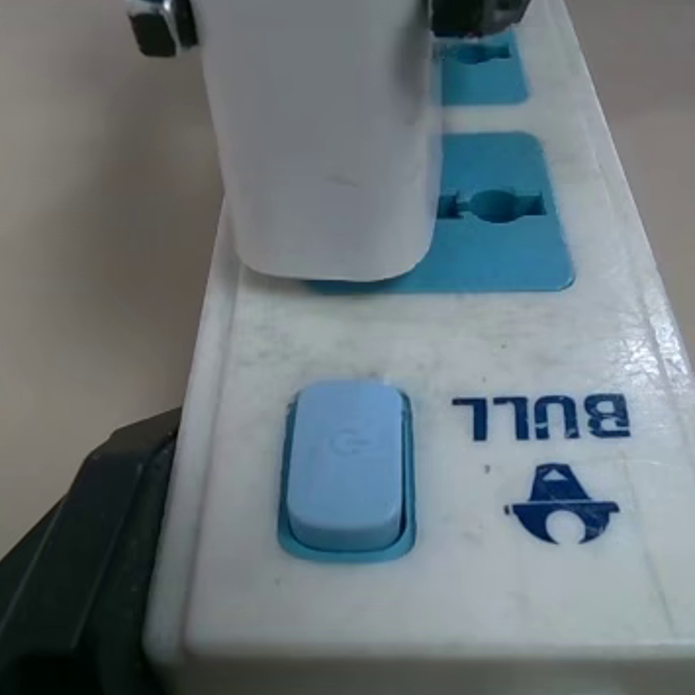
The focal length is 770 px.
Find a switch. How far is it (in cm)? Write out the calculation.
Location: (345, 500)
Edge pixels: (285, 464), (405, 467)
Apparent size = √((405 − 285)² + (467 − 464)²) = 120 px
Real size ≈ 1.2 cm
Depth = focal length × real size ÷ apparent size = 770 × 1.2 ÷ 120 = 7.7 cm
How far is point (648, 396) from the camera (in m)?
0.083
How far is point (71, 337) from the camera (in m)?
0.127
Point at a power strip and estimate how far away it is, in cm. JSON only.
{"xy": [572, 598], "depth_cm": 7.0}
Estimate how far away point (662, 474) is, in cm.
7.7
